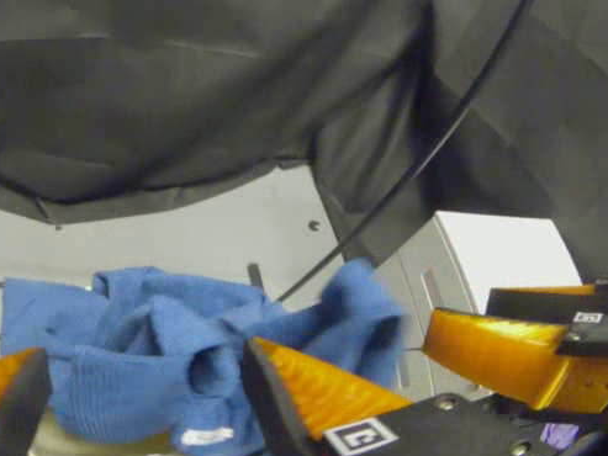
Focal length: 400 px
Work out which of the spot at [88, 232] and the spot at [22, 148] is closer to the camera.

The spot at [22, 148]

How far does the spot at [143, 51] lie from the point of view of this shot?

89 centimeters

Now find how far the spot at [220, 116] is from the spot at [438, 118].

78 centimeters

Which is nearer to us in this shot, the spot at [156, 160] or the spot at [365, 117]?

The spot at [156, 160]

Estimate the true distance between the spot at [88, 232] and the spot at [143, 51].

69 centimeters

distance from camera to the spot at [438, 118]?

132 centimeters

